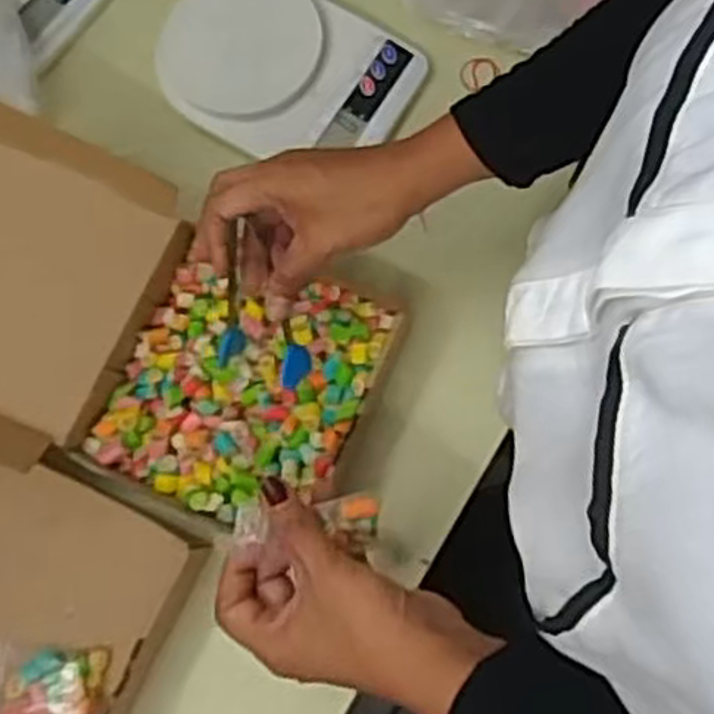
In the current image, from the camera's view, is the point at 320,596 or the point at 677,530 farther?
the point at 320,596

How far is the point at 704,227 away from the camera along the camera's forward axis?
10.41 inches

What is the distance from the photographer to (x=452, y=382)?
0.657m

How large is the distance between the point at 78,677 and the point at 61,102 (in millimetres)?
383

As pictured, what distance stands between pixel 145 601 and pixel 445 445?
199 mm

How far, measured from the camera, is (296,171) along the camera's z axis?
0.548 m

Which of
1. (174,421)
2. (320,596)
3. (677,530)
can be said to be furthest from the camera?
(174,421)

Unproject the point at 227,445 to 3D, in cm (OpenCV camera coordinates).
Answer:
(-7.6, 5.1, 64.3)

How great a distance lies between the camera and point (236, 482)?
2.077 ft

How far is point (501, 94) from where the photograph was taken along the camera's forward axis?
20.73 inches

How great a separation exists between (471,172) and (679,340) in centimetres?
28.6

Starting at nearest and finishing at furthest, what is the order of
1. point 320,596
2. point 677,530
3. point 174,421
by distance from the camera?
point 677,530, point 320,596, point 174,421

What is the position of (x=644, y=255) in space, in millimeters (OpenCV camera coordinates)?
(85, -30, 282)

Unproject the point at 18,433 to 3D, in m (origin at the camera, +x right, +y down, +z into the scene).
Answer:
(-0.193, 0.040, 0.623)

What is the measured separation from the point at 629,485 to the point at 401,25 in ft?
1.598

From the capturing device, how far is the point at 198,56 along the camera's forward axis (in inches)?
26.70

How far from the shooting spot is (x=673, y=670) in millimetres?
289

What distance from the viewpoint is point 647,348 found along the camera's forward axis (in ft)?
0.927

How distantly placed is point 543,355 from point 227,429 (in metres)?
0.294

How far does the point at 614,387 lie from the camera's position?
301 mm

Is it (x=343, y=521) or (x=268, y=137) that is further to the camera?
(x=268, y=137)

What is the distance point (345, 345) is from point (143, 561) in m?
0.171

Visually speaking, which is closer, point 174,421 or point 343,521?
point 343,521
